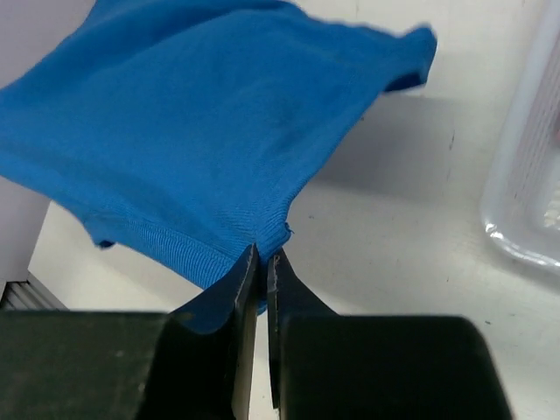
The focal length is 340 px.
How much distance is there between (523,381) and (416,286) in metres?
0.119

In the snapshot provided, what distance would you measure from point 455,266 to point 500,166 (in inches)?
5.05

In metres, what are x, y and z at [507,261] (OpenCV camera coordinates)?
(0.219, 0.044, 0.326)

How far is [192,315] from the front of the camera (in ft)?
0.243

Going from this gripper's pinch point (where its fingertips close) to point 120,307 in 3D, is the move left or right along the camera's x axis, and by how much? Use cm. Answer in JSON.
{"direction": "left", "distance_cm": 28.3}

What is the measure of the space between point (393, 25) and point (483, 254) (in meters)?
0.301

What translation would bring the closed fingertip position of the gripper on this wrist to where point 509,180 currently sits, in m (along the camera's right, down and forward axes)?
(0.183, -0.043, 0.112)

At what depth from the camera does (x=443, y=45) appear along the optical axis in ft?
1.295

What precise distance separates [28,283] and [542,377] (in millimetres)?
996

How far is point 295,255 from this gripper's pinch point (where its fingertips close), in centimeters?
30.1

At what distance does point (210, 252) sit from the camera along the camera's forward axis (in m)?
0.172

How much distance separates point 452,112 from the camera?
1.235ft

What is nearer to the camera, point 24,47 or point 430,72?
point 430,72

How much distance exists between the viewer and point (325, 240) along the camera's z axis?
0.429 metres

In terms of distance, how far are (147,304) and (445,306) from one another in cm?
46.0

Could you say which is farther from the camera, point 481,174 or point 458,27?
point 458,27

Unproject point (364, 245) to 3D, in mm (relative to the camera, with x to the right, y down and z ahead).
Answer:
(99, 35, 402)

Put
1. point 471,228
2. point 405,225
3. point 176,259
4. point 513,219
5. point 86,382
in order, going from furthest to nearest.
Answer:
point 405,225
point 471,228
point 513,219
point 176,259
point 86,382

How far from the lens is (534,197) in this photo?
12.40 inches

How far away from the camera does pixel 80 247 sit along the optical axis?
0.717 meters

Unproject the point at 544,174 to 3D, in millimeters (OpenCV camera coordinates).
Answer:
(247, -38, 316)

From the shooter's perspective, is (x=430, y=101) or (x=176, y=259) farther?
(x=430, y=101)

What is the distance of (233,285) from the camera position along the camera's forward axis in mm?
96

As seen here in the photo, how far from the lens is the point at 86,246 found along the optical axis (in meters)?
0.706

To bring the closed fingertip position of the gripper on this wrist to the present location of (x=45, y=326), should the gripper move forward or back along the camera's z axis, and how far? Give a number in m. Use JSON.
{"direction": "back", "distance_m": 0.117}

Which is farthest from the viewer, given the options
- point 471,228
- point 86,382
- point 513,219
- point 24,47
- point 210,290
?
point 24,47

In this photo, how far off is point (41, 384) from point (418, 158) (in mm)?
407
